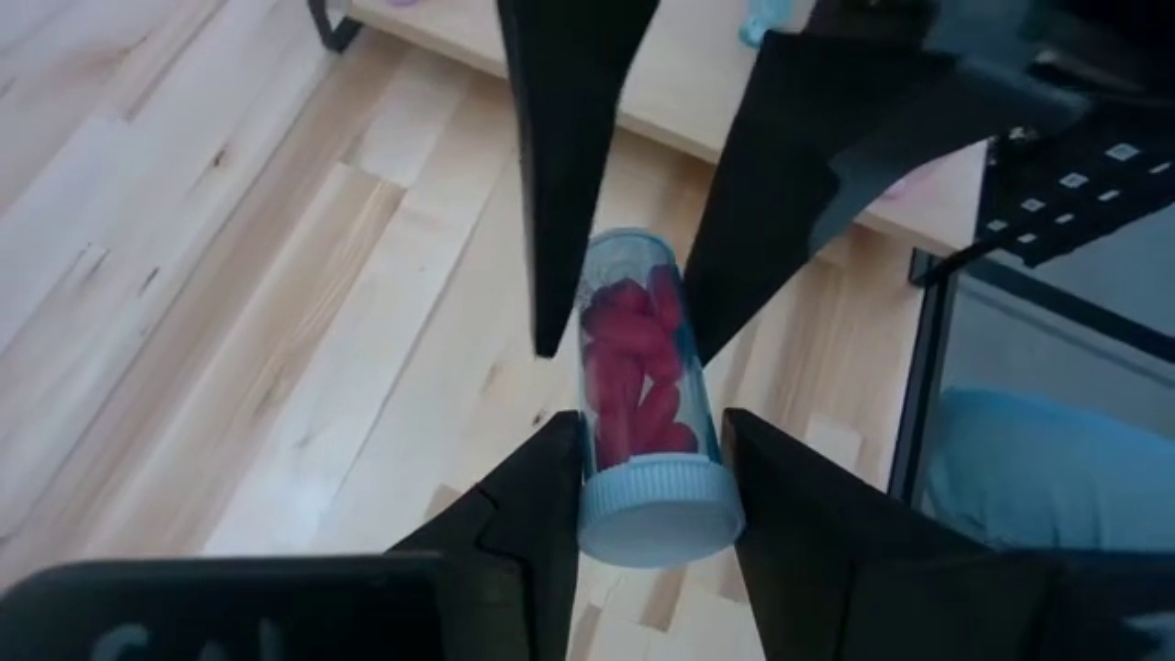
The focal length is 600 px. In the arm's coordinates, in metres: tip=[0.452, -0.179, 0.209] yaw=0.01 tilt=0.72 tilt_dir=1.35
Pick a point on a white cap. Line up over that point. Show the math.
White cap: at (663, 520)
Going straight down, the gripper lands at: (648, 440)
Error right in the picture ≈ -0.004 m
Error up in the picture ≈ -0.016 m
Picture right, in the arm's axes = (cos(yaw), sin(yaw)) = (cos(0.01), sin(0.01)) = (1.000, 0.010)
Picture up, in the arm's axes = (-sin(yaw), cos(yaw)) = (-0.010, 1.000)
Move = error right * picture right + error up * picture up = -0.004 * (1.000, 0.010) + (-0.016) * (-0.010, 1.000) = (-0.004, -0.016) m
New position = tip + move = (0.452, -0.179) + (-0.004, -0.016) = (0.448, -0.195) m
Distance to move = sqrt((-0.004)^2 + (-0.016)^2) = 0.016 m
Already lined up (within 0.02 m)? 0.016 < 0.02, so yes
